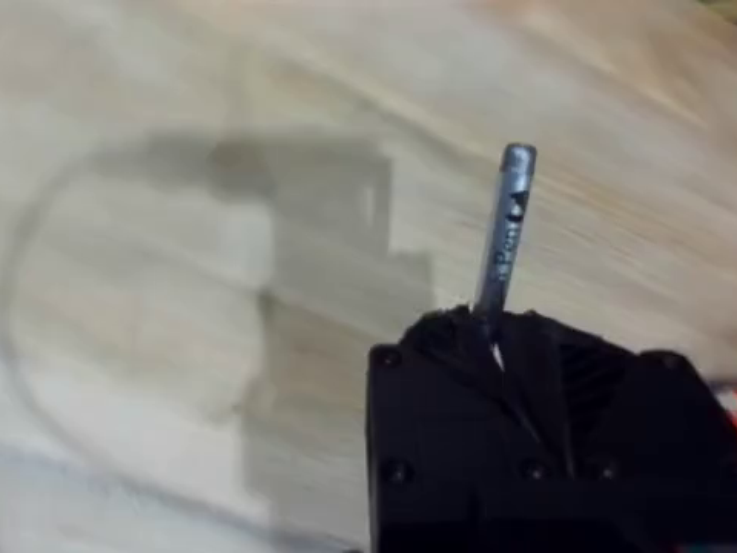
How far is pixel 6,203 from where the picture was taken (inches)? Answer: Around 12.5 in.
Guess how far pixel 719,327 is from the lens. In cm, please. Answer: Around 43.2 cm.
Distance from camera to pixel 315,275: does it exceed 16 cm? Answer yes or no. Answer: Yes.
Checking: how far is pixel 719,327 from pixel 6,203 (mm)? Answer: Around 496 mm.
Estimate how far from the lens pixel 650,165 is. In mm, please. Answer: Around 405 mm.
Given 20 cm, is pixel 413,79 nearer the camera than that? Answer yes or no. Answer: No.
